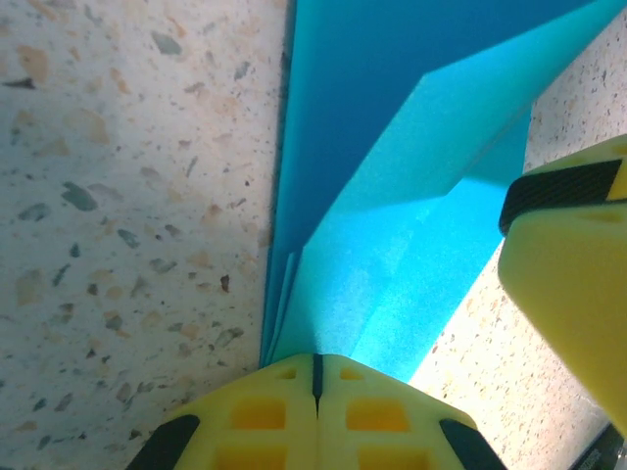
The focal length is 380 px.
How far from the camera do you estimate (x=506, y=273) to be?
2.89 inches

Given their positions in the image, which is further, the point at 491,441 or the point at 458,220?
the point at 491,441

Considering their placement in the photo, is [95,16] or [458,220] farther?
[458,220]

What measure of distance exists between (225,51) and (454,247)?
0.09 meters

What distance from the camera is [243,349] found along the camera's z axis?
81 millimetres

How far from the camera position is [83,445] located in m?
0.07

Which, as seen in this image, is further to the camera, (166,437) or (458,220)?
(458,220)

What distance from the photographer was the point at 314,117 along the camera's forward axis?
0.241 ft

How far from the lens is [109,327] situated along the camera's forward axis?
0.06 meters

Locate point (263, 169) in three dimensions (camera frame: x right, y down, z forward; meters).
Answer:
(-0.010, -0.012, 0.073)

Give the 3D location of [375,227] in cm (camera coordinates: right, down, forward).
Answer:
(1.4, -0.2, 8.7)

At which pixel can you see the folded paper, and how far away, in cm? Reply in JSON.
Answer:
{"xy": [377, 259], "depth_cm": 9.2}

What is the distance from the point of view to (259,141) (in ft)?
0.23

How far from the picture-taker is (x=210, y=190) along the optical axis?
0.222 feet

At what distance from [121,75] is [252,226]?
3.3 cm

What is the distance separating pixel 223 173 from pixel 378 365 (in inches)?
2.90

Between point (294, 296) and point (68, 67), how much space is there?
0.182 ft

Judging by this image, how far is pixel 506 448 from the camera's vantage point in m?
0.21
